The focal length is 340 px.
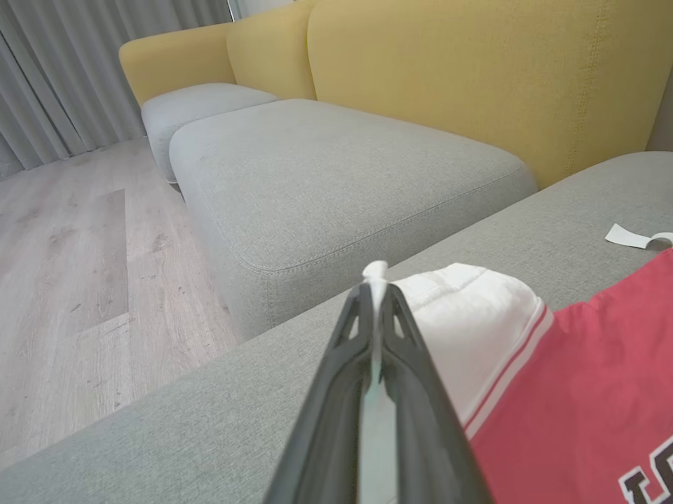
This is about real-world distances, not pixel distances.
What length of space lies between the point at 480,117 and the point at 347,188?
38.5cm

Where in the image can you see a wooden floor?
(31, 280)

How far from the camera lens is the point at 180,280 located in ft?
3.548

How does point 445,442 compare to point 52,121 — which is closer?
point 445,442

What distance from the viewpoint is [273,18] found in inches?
60.51

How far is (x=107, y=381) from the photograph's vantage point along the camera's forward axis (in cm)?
79.0

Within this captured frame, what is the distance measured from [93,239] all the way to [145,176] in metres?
0.702

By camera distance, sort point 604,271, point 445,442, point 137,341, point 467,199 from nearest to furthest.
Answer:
point 445,442 → point 604,271 → point 467,199 → point 137,341

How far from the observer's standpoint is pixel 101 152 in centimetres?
279.5

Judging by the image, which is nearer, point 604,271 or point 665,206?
point 604,271

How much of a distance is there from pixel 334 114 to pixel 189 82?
175.9 centimetres

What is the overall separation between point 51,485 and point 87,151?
3371 millimetres

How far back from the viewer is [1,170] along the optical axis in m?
2.708

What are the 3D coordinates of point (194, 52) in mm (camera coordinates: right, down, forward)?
(-870, -1230, 2226)

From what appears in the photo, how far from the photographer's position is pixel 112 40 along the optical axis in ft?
8.866

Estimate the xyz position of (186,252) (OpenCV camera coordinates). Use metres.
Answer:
(-0.507, 0.002, 1.218)

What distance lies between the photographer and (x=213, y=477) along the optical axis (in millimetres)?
197

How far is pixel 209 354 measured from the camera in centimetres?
80.1
